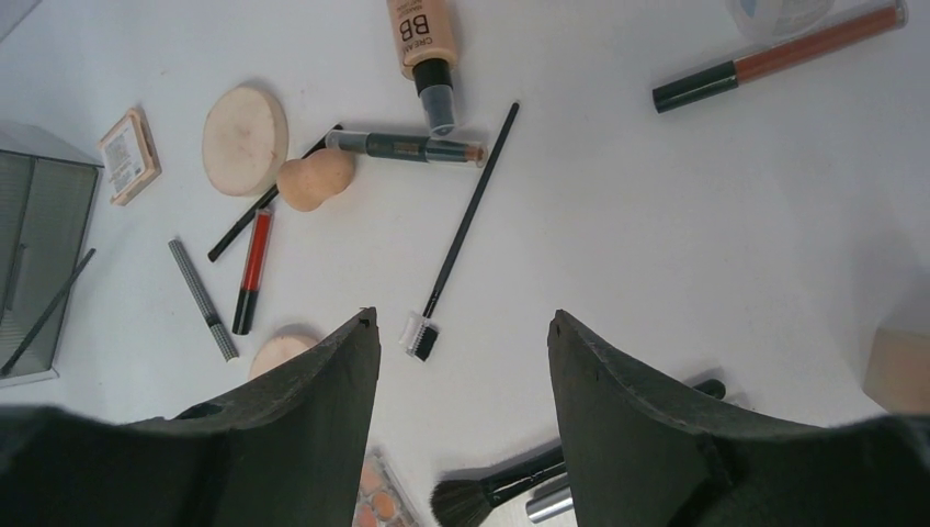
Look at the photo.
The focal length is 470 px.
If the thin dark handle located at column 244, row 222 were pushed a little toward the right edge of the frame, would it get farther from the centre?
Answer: no
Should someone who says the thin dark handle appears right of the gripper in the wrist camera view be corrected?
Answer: yes
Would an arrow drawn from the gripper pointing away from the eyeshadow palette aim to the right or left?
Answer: right
